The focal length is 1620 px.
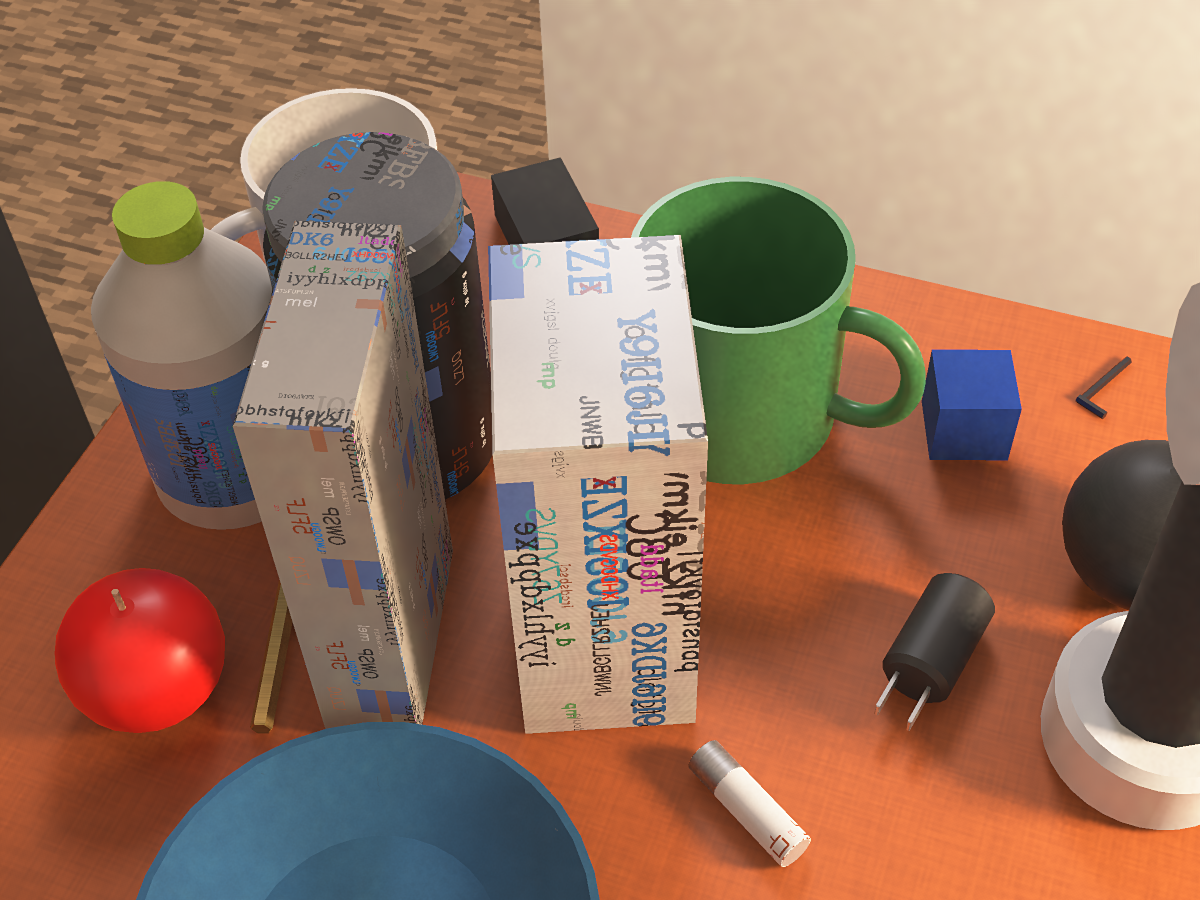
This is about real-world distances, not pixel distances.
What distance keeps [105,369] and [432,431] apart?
1247 millimetres

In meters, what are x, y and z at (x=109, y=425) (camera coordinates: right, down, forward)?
(-0.215, -0.011, 0.709)

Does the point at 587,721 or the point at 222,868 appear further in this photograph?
the point at 587,721

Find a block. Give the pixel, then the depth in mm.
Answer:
[970, 404], 662 mm

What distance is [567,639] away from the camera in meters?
0.558

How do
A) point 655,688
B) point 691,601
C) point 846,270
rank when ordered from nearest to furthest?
1. point 691,601
2. point 655,688
3. point 846,270

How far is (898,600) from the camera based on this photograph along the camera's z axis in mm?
641

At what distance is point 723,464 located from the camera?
2.200ft

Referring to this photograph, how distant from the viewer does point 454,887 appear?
1.852ft

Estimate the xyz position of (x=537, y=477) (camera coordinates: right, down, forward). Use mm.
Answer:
(-19, 8, 488)

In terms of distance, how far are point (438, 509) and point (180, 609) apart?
103 millimetres

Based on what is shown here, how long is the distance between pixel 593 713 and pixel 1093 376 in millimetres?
281

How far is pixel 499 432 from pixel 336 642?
0.119m

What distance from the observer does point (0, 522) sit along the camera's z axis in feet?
3.538

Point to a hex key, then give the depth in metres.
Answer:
(1099, 386), 0.706 metres

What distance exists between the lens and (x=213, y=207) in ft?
6.273

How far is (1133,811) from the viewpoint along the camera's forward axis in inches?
22.31

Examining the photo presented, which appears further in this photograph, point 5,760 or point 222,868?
point 5,760

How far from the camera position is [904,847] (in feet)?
1.885
